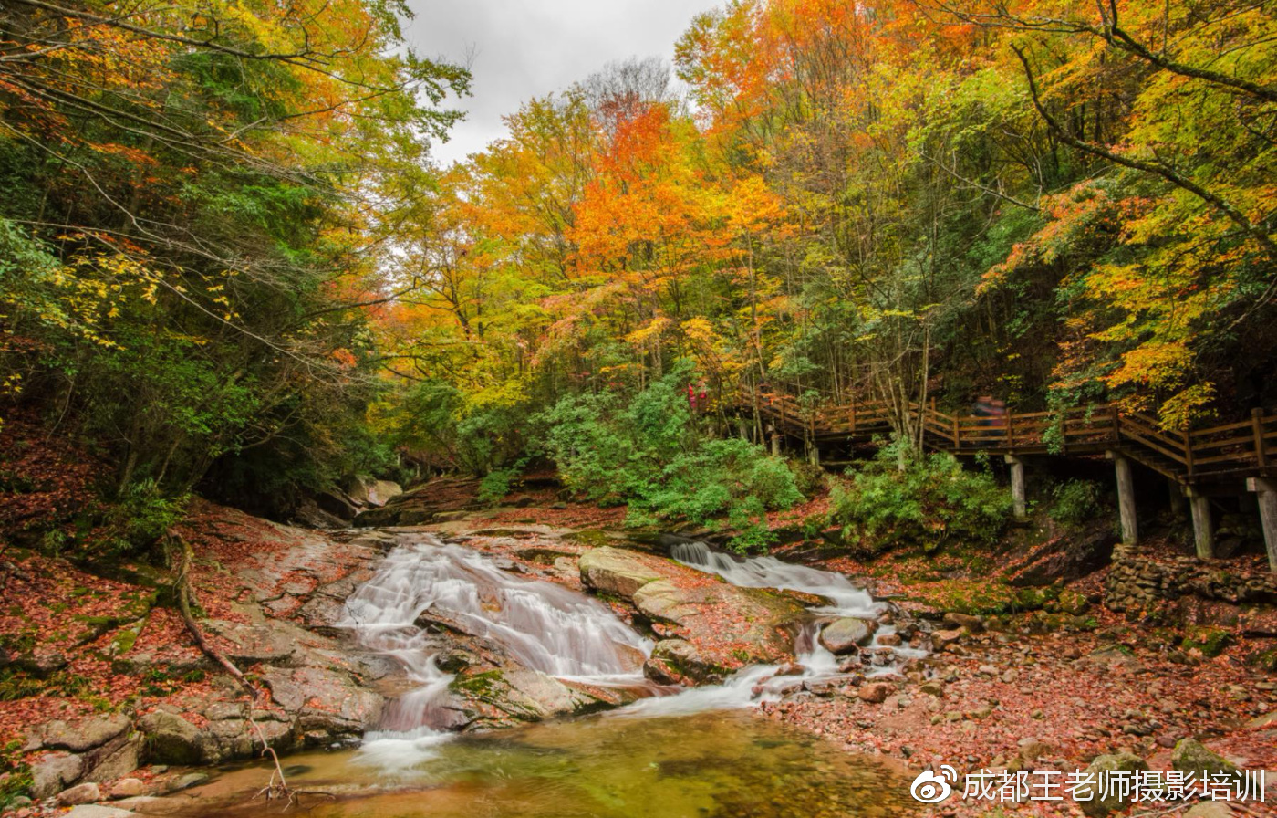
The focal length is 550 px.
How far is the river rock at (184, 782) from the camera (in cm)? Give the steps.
Opposite edges: (165, 787), (207, 774)
Physical size ≈ 39.1 cm
Size in the image = √((207 - 165)² + (787 - 774)²) = 44 px
Depth = focal length × physical size / size in the image = 550 × 39.1 / 44 = 488.8 cm
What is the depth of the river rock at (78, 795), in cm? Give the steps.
Opposite edges: (56, 797), (99, 791)
Physical size ≈ 34.9 cm
Size in the image = √((99 - 56)² + (797 - 791)²) = 43 px
Depth = focal length × physical size / size in the image = 550 × 34.9 / 43 = 446.4 cm
